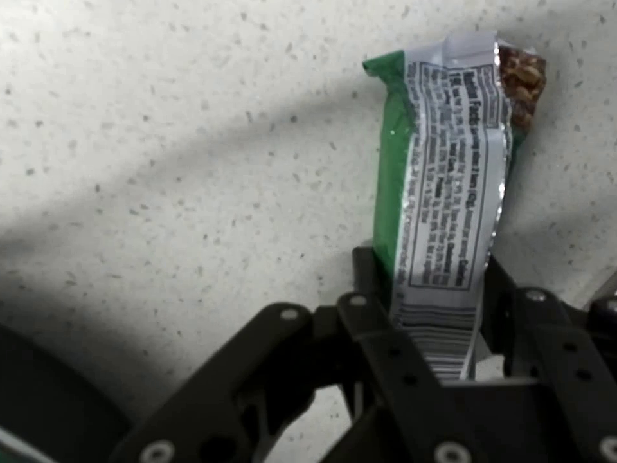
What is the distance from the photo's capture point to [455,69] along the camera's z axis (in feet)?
0.451

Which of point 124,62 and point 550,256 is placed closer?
point 124,62

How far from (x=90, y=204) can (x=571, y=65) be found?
0.173 m

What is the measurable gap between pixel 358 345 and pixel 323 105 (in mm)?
88

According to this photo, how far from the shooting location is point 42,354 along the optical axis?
0.520ft

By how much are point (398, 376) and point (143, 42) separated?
12.4 centimetres

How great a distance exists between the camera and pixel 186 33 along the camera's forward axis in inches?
5.80

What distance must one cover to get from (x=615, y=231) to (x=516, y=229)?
1.69 inches

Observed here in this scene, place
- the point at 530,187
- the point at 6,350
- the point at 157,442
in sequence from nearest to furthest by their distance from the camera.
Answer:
the point at 157,442 < the point at 6,350 < the point at 530,187

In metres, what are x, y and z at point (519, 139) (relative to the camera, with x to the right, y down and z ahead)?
(0.074, -0.032, 0.159)

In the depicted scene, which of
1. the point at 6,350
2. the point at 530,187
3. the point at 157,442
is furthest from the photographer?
the point at 530,187

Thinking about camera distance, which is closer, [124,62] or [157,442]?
[157,442]

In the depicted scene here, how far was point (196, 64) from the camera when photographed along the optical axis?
151 mm

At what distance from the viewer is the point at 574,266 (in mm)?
187

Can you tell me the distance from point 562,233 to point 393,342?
0.119 meters

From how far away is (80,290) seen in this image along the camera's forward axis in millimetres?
173

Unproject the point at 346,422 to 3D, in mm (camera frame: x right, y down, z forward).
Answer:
(17, 83, 203)

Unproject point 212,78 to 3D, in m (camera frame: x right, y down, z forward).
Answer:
(-0.031, -0.049, 0.152)

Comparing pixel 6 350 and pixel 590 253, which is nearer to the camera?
pixel 6 350

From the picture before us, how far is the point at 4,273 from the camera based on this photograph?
0.168 m

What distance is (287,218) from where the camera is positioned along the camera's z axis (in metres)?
0.170

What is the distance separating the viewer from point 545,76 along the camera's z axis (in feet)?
0.528

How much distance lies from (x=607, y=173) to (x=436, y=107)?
9.0 centimetres
